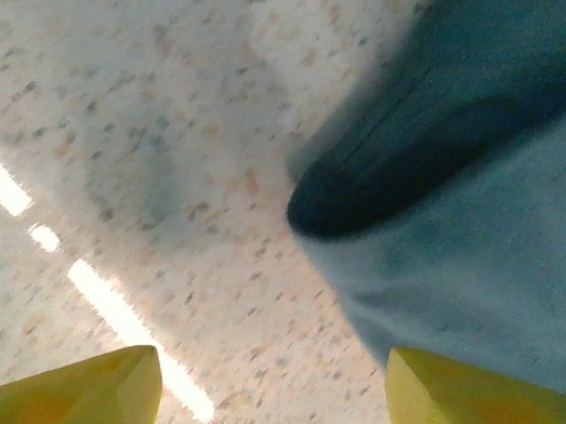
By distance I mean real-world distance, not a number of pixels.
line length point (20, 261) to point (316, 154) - 3.3 inches
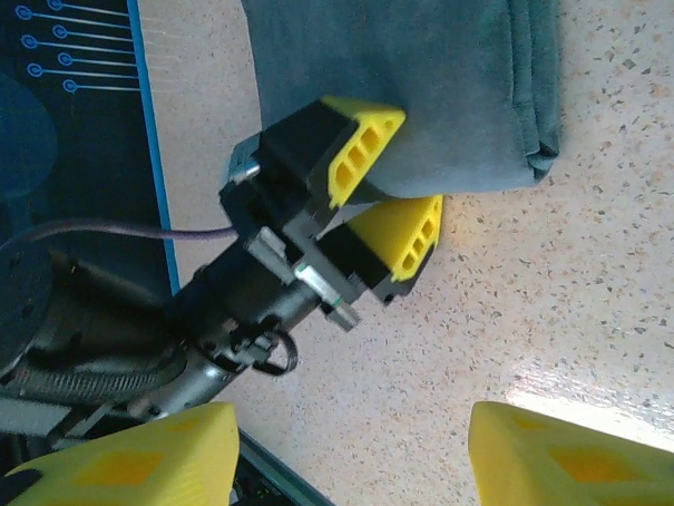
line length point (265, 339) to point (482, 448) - 5.8 inches
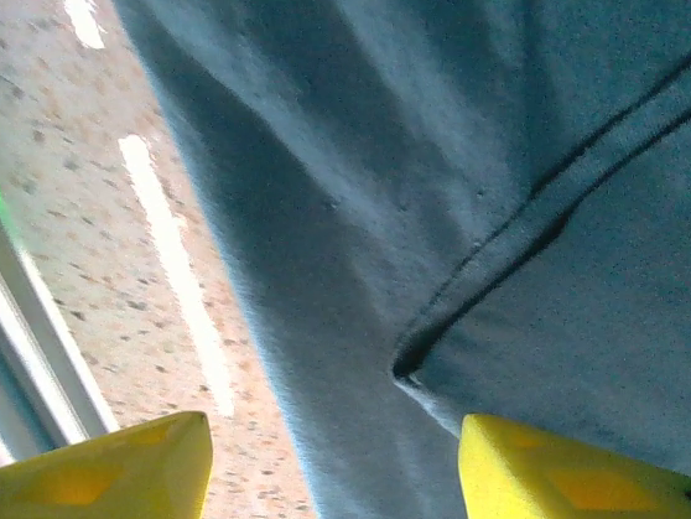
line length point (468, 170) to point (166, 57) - 2.9 inches
